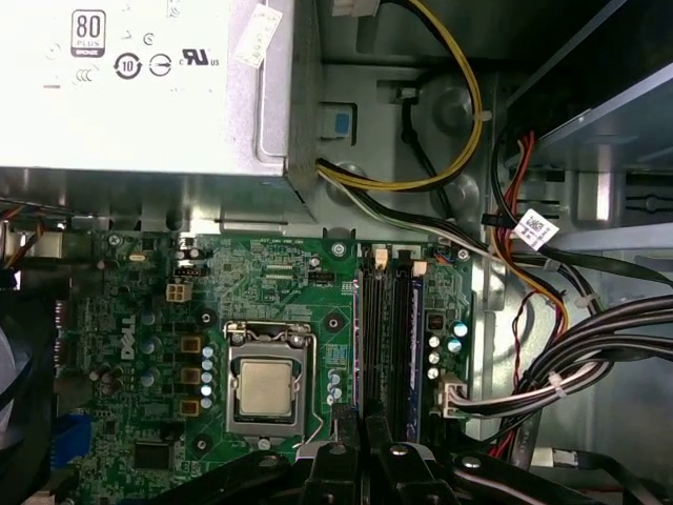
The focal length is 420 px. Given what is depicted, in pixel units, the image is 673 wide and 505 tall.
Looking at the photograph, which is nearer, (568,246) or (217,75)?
(217,75)

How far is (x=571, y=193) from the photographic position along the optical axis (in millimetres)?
249

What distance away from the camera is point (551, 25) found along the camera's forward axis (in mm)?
188

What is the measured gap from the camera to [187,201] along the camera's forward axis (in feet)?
0.546

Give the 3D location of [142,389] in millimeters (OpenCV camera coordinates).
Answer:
(-113, 78, 245)

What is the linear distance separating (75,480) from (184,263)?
142 mm

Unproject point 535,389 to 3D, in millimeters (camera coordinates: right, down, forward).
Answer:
(90, 60, 186)

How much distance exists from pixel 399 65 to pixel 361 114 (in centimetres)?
3.8

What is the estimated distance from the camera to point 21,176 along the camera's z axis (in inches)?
4.67

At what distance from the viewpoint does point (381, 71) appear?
0.254m

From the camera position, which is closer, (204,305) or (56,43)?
(56,43)

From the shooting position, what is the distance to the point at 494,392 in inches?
9.90

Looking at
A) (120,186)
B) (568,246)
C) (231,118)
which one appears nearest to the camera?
(231,118)

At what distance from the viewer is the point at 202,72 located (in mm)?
103

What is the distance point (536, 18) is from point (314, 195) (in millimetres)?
132

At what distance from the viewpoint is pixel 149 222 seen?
0.254m

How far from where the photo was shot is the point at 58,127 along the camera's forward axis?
4.10 inches

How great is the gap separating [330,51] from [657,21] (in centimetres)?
15.7

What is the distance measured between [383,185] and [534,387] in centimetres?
12.1

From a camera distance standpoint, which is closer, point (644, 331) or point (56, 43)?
point (56, 43)

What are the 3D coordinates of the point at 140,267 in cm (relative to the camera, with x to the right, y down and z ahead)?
(-11.4, 0.6, 24.5)

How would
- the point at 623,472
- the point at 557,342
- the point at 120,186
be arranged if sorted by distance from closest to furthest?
the point at 120,186
the point at 557,342
the point at 623,472
